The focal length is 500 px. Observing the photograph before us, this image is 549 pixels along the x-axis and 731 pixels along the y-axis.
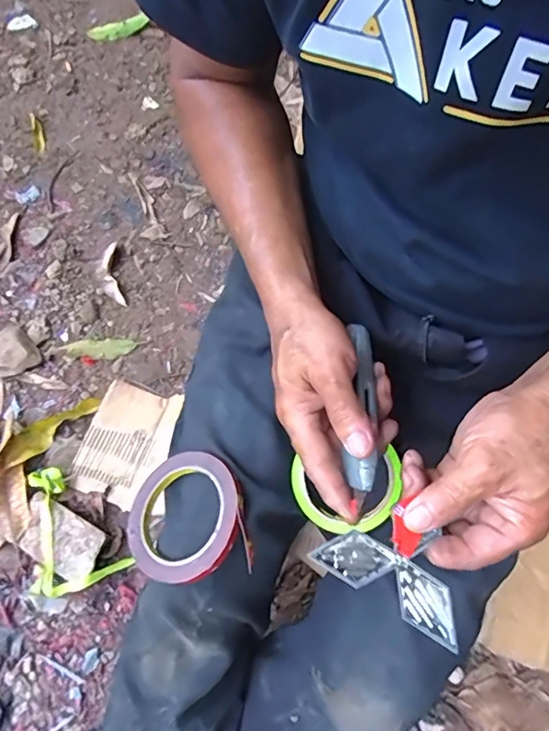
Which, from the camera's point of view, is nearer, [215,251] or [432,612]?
[432,612]

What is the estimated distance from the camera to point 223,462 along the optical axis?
428 mm

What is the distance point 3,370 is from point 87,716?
1.597ft

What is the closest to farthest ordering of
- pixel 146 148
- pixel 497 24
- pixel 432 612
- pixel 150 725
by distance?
pixel 497 24 < pixel 432 612 < pixel 150 725 < pixel 146 148

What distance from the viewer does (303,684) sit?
0.434 metres

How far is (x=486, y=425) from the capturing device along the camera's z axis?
0.982ft

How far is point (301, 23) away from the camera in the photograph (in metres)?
0.254

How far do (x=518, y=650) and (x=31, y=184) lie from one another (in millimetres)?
1009

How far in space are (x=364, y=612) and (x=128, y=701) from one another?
0.745ft

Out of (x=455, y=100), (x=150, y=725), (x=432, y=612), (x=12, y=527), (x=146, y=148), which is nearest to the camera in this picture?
(x=455, y=100)

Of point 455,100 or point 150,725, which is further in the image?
point 150,725

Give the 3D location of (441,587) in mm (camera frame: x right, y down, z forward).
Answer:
(98, 130, 295)

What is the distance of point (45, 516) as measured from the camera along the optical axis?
67.8cm

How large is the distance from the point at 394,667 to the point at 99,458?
495 millimetres

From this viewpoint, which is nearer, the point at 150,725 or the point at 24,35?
the point at 150,725

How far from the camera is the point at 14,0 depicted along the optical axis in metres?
1.073

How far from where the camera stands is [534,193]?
0.271m

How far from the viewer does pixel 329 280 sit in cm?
42.4

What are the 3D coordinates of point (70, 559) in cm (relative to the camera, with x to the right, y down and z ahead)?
(-26.7, 25.4, 65.9)

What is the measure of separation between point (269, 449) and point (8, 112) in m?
0.923

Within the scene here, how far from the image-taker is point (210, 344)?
0.474 meters

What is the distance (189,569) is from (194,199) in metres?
0.699

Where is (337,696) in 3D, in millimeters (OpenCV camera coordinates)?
(50, 265, 403)
